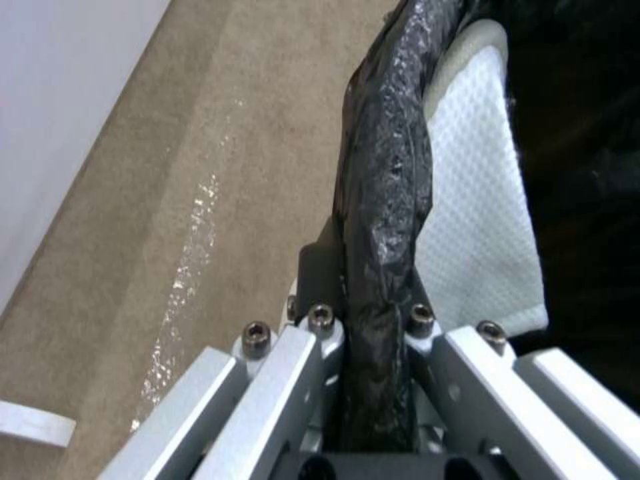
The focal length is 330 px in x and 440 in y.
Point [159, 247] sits 22.3 in from the camera.
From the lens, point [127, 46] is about 25.7 in away.
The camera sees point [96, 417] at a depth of 17.7 in.
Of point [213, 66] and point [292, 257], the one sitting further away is point [213, 66].
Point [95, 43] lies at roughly 21.9 in from the camera.
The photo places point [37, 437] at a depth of 15.7 in.
